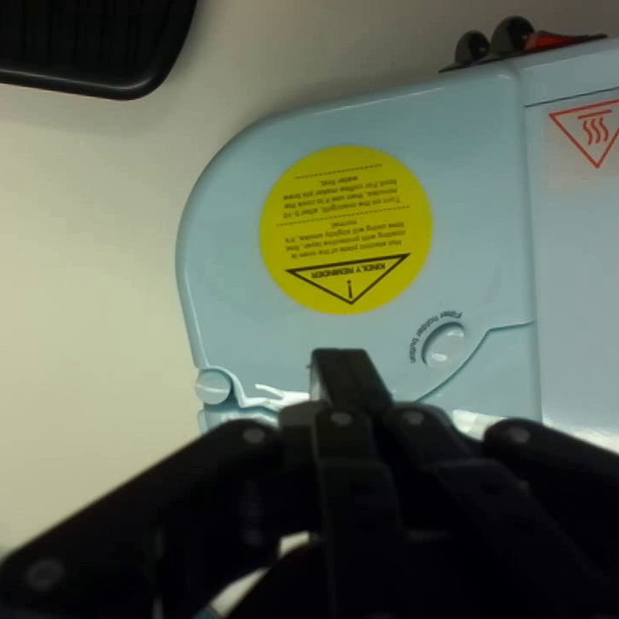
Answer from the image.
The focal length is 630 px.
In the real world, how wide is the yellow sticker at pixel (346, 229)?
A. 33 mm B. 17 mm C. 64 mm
C
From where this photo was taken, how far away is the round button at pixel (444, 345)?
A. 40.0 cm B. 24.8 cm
B
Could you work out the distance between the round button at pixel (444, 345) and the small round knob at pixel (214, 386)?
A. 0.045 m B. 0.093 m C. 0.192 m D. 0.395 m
B
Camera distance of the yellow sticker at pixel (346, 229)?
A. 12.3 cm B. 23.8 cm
B
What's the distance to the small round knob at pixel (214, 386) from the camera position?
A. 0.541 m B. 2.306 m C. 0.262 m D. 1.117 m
C
